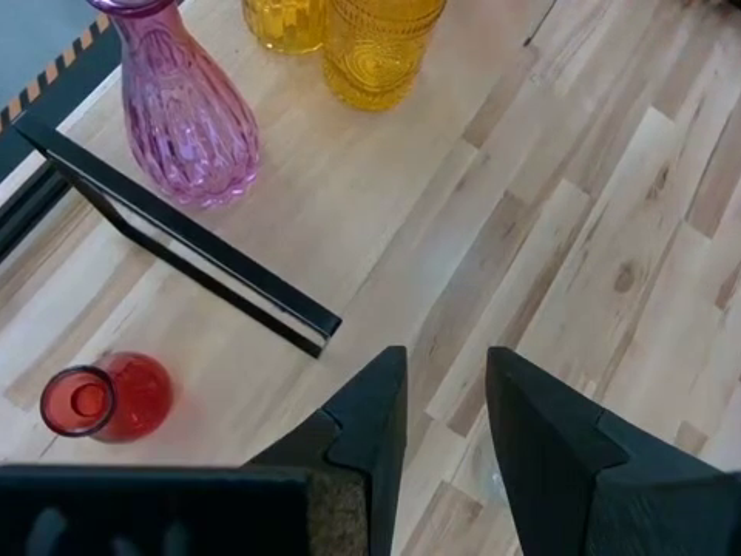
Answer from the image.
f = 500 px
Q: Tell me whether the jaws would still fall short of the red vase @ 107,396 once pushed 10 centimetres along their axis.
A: yes
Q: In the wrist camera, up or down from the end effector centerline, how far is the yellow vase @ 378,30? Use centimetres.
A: 9.0 centimetres up
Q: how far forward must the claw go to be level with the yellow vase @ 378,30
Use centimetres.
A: about 18.9 centimetres
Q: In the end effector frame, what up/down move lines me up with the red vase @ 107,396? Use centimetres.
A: 11.8 centimetres down
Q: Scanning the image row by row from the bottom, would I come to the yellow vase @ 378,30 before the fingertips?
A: no
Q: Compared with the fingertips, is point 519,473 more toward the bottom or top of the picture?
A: bottom
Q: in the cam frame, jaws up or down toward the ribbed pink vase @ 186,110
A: up
